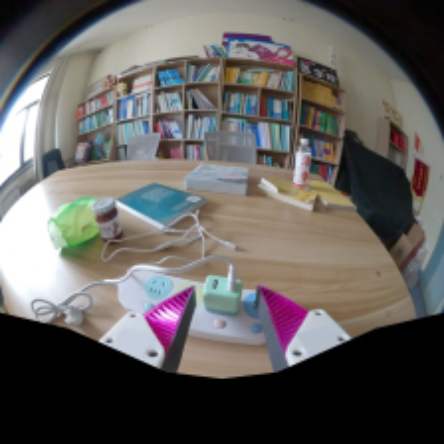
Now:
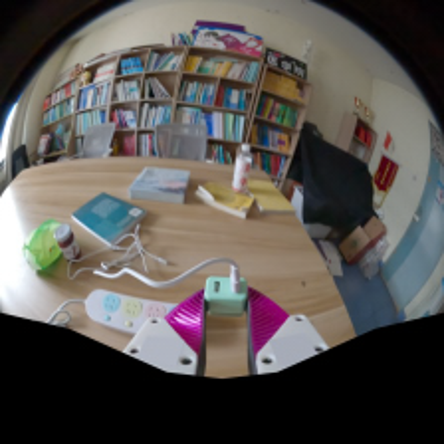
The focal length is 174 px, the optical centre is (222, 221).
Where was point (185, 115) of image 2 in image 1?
[231, 126]
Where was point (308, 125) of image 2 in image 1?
[349, 133]
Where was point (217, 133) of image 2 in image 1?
[264, 144]
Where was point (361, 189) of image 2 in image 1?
[402, 195]
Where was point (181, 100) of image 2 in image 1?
[225, 110]
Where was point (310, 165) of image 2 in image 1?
[356, 173]
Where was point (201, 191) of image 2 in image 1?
[264, 183]
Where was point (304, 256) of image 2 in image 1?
[373, 248]
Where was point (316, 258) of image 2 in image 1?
[382, 250]
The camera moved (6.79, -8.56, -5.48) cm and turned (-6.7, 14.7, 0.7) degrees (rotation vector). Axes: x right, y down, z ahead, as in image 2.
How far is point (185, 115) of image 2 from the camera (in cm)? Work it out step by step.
In image 1: (231, 126)
Lens distortion: too large to triangulate
Depth by eye: about 154.6 cm
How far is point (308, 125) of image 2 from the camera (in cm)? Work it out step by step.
In image 1: (349, 133)
Lens distortion: too large to triangulate
Depth by eye: about 173.2 cm
